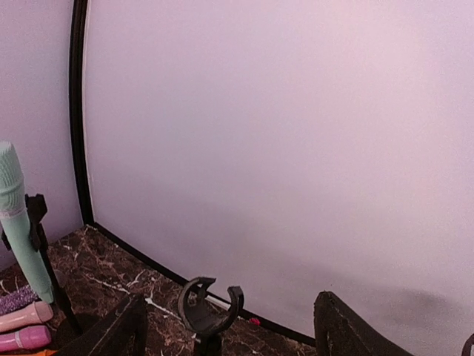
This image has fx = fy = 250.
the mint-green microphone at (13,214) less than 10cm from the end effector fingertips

no

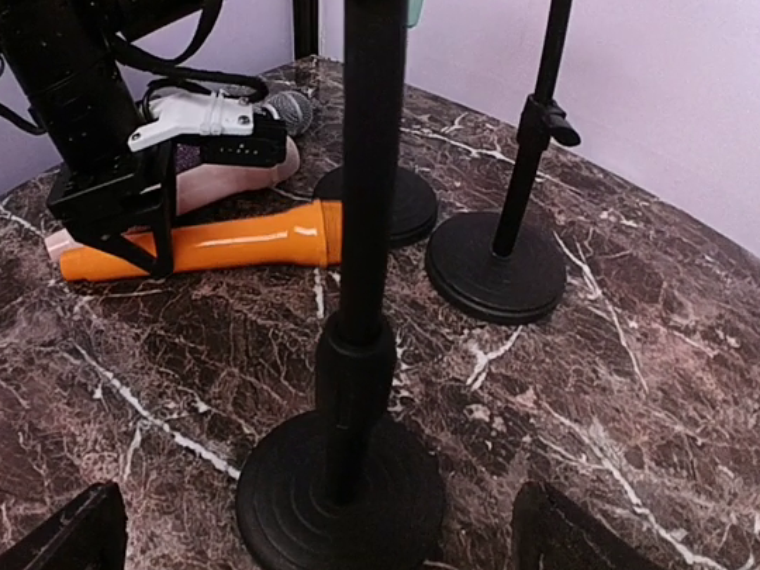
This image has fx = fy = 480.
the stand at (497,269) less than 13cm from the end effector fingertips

no

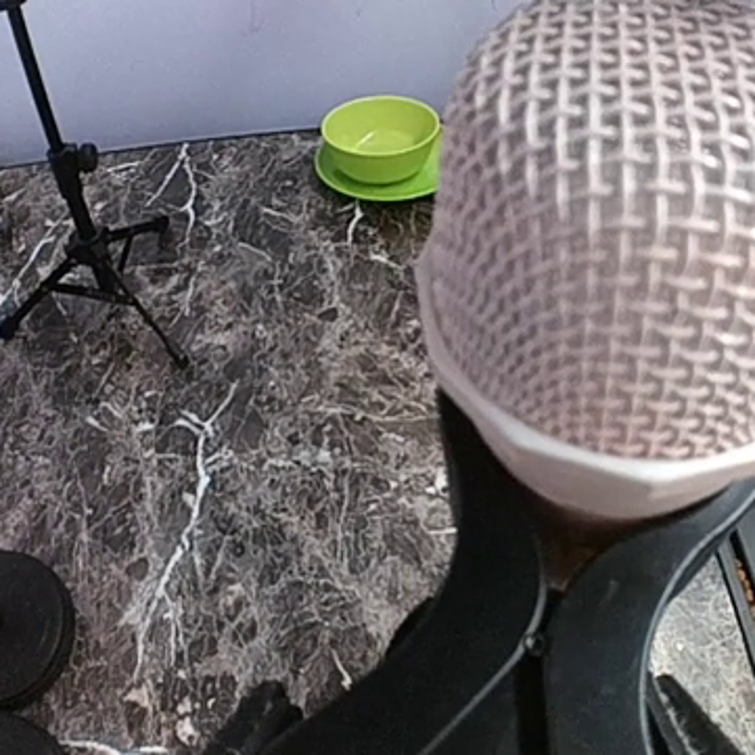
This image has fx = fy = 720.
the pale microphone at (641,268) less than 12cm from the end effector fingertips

yes

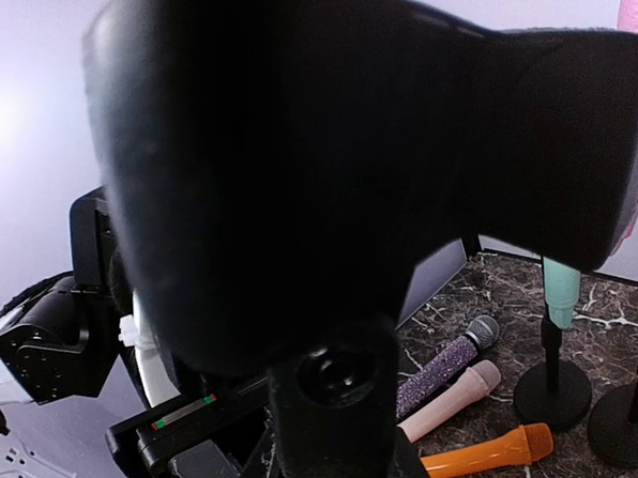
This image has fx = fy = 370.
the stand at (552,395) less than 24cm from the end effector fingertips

no

